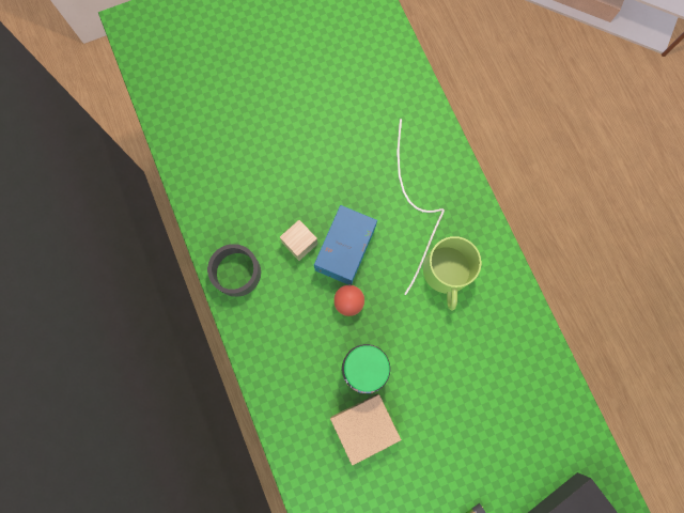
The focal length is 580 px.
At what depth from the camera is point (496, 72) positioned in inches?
81.86

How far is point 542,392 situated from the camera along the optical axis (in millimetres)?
1057

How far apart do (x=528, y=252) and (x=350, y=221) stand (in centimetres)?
109.0

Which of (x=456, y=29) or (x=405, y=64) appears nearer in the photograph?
(x=405, y=64)

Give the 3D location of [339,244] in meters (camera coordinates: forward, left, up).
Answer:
(1.043, 0.005, 0.022)

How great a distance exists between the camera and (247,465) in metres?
1.712

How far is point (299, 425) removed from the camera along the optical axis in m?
1.040

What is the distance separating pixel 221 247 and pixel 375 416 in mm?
408

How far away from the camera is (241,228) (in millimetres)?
1111

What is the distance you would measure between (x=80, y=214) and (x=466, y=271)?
0.762 metres

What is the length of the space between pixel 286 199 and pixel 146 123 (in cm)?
32.2

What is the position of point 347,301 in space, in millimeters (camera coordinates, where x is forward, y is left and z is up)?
(1029, -10, -81)

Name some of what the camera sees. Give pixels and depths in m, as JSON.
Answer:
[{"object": "ball", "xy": [348, 300], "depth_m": 1.029}, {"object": "jar", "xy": [366, 369], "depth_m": 0.952}]

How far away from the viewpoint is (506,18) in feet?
6.962

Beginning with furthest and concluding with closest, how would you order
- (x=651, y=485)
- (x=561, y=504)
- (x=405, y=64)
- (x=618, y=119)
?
(x=618, y=119), (x=651, y=485), (x=405, y=64), (x=561, y=504)

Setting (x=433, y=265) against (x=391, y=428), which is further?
(x=433, y=265)

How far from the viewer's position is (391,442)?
3.253 ft

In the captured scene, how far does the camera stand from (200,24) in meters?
1.196
